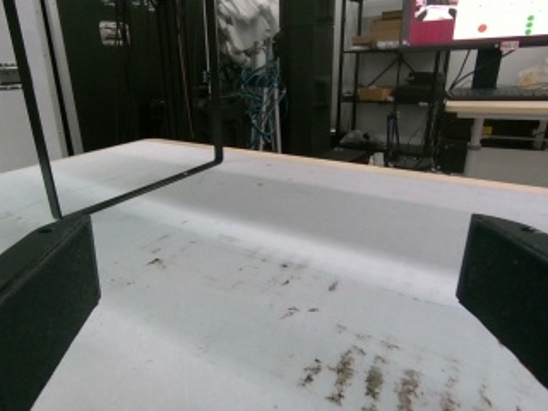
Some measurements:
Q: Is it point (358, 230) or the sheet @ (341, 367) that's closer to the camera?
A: The sheet @ (341, 367).
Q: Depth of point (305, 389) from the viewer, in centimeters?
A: 13.5 cm.
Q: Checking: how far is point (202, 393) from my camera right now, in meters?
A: 0.132 m.
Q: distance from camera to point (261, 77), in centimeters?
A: 232.5 cm.
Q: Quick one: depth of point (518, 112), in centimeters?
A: 107.0 cm.
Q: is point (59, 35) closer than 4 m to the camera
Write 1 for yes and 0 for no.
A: 1
